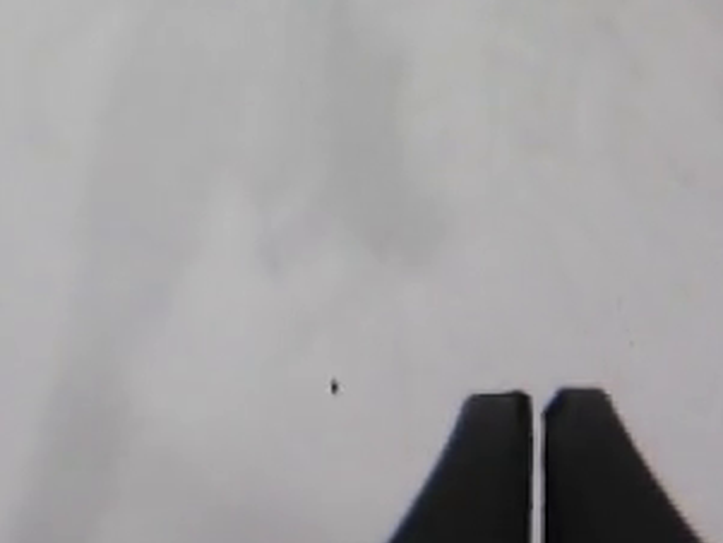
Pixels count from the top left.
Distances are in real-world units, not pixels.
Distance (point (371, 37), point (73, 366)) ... 19 cm.
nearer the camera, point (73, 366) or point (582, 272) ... Point (582, 272).
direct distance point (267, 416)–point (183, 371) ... 4 cm.
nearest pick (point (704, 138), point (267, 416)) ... Point (704, 138).
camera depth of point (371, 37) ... 38 cm.
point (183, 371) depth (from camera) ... 45 cm.
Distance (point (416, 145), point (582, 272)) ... 7 cm.
